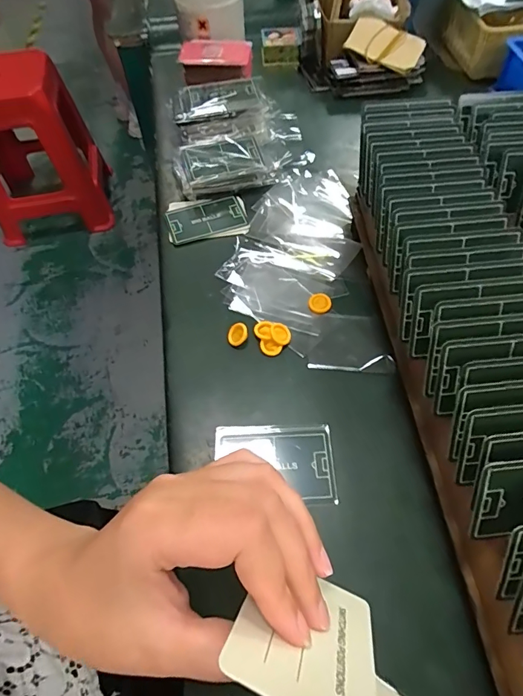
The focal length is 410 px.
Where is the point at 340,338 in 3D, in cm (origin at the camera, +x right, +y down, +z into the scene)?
(7.1, -0.9, 36.8)

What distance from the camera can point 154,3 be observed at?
0.807 metres

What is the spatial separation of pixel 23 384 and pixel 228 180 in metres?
1.030

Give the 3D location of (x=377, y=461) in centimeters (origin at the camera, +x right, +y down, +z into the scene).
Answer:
(8.7, 8.5, 31.0)

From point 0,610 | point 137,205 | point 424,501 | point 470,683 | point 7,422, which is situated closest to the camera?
point 470,683

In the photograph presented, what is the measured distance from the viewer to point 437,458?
29.0cm

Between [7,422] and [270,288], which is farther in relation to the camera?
[7,422]

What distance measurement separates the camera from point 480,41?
534mm

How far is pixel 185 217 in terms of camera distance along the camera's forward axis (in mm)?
450

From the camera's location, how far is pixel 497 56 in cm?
53.5

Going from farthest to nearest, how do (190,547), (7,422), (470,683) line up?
(7,422) → (470,683) → (190,547)

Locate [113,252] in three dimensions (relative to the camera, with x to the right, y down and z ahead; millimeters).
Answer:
(-529, -342, 1476)

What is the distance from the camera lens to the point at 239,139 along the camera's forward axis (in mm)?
478

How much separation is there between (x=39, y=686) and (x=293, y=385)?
287mm

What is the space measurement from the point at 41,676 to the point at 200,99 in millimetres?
574

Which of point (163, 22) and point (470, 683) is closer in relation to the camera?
point (470, 683)

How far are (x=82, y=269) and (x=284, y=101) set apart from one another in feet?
3.516

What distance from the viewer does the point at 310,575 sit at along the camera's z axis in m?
0.168

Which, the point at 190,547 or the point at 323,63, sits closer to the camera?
the point at 190,547

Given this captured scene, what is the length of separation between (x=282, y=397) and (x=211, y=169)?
0.269 metres

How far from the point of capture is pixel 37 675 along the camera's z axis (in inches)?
12.01

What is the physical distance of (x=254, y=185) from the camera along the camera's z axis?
0.465 metres

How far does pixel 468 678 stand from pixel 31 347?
1.328m
